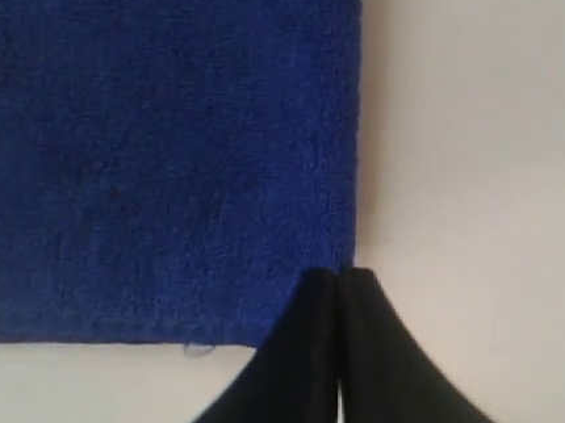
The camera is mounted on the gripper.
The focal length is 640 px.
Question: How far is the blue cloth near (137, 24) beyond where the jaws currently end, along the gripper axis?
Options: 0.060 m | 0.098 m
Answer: 0.060 m

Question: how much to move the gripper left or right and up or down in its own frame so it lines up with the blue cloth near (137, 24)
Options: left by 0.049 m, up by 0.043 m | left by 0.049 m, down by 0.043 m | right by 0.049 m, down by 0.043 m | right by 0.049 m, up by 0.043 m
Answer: left by 0.049 m, up by 0.043 m

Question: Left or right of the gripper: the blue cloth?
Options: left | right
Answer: left

